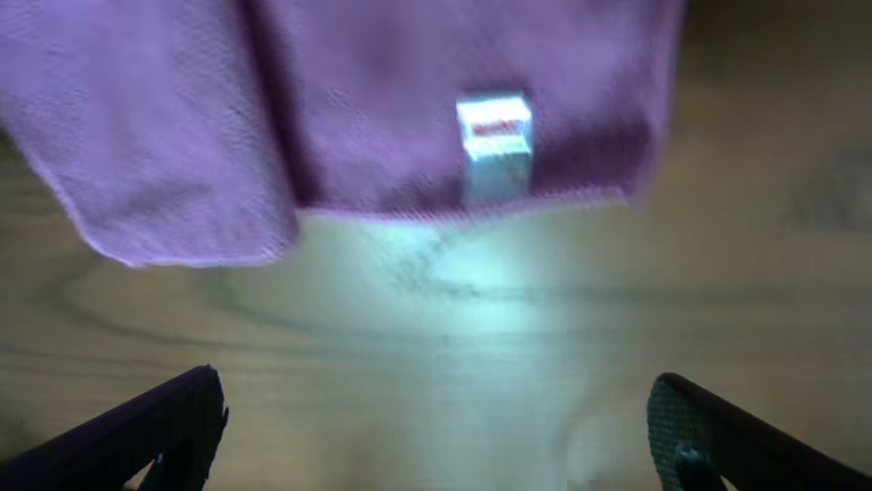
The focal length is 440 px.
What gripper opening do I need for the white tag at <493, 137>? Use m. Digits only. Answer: 0.022
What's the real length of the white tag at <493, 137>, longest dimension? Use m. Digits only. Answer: 0.036
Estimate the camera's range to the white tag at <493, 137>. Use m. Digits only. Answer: 0.144
